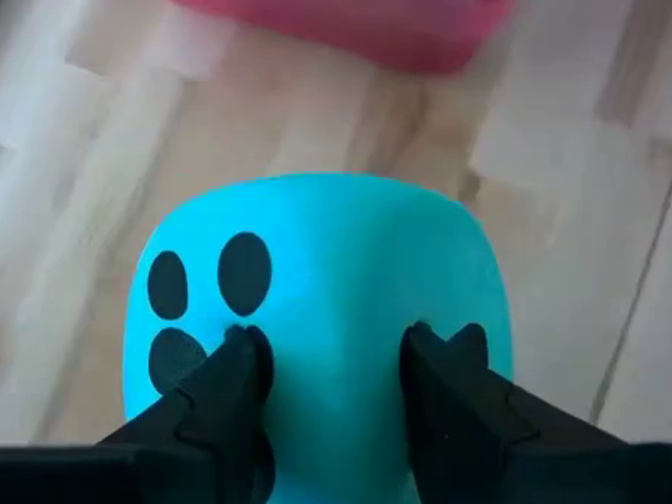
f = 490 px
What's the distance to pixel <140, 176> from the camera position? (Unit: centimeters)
23.4 centimeters
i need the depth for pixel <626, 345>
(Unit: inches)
8.6 inches
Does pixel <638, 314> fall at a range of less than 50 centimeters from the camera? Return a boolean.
true
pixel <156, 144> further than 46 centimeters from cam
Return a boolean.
false
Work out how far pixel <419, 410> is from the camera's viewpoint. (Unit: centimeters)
8.8 centimeters
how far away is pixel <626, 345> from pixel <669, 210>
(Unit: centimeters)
6.3 centimeters
